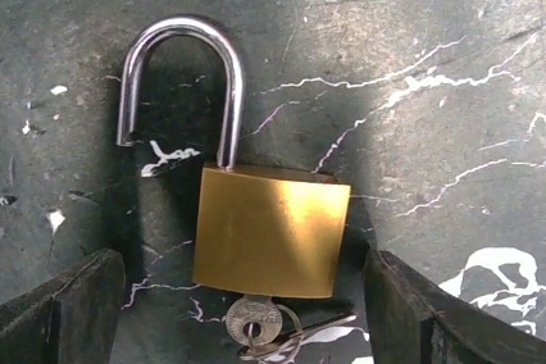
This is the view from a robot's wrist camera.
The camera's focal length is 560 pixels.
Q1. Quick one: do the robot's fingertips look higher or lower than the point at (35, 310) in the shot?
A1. In the shot, the robot's fingertips appear higher than the point at (35, 310).

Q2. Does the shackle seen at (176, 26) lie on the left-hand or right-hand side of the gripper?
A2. Easy: left.

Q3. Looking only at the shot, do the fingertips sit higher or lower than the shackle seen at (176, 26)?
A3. The fingertips are lower in the shot.

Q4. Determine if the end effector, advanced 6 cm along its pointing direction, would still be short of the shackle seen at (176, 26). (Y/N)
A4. N.

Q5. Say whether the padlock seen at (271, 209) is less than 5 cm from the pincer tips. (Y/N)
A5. Y.

